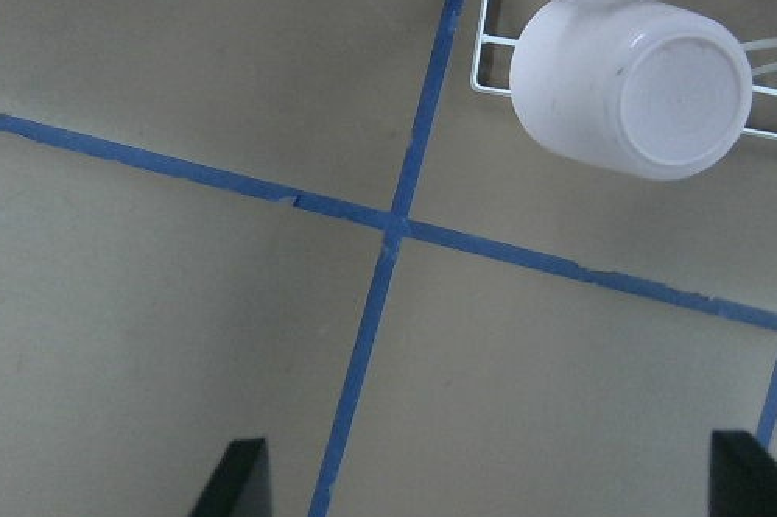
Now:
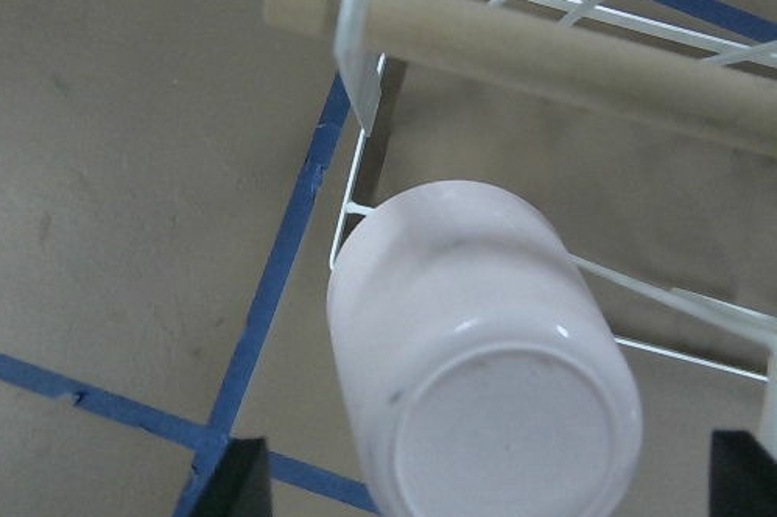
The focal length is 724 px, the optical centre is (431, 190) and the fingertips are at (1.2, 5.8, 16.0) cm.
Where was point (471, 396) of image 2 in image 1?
[660, 69]
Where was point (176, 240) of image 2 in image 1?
[353, 75]
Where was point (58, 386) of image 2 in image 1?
[278, 193]
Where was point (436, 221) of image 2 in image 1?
out of view
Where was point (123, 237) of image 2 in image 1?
[314, 76]
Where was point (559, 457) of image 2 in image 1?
[709, 103]
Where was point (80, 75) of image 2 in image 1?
out of view
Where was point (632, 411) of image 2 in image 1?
[748, 74]
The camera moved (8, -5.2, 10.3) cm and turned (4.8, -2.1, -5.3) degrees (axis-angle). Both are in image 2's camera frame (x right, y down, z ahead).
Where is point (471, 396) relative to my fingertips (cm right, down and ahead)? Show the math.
In image 1: (660, 69)
Lens distortion: small
Without the rotation = (660, 69) rotated by (-4.8, 2.1, 5.3) degrees = (695, 152)
Disparity in y = 152 - 396 = -244 px
Pixels from centre = 152 - 190 = -38 px
Depth = (focal length * move down - pixels from centre * move ahead) / disparity = (724 * (-5.2) - (-38) * 10.3) / (-244) = (-3764.8 - (-391.4)) / (-244) = -3373.4 / (-244) = 13.8 cm
Right of the camera = (x - centre x) * depth / focal length = (471 - 431) * 13.8 / 724 = 0.8 cm
Down from the camera = (y - centre y) * depth / focal length = (396 - 190) * 13.8 / 724 = 3.9 cm
Offset = (right, down, depth) - fingertips = (0.8, 3.9, 13.8) - (1.2, 5.8, 16.0) = (-0.4, -1.9, -2.2) cm
Between the fingers? no
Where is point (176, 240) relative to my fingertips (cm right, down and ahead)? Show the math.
In image 1: (353, 75)
Lens distortion: small
Without the rotation = (353, 75) rotated by (-4.8, 2.1, 5.3) degrees = (388, 131)
Disparity in x = 388 - 176 = 212 px
Pixels from centre = 388 - 431 = -43 px
Depth = (focal length * move right - pixels from centre * move ahead) / disparity = (724 * 8 - (-43) * 10.3) / 212 = (5792 - (-442.9)) / 212 = 6234.9 / 212 = 29.4 cm
Right of the camera = (x - centre x) * depth / focal length = (176 - 431) * 29.4 / 724 = -10.4 cm
Down from the camera = (y - centre y) * depth / focal length = (240 - 190) * 29.4 / 724 = 2.0 cm
Offset = (right, down, depth) - fingertips = (-10.4, 2.0, 29.4) - (1.2, 5.8, 16.0) = (-11.6, -3.8, 13.4) cm
Between the fingers? no
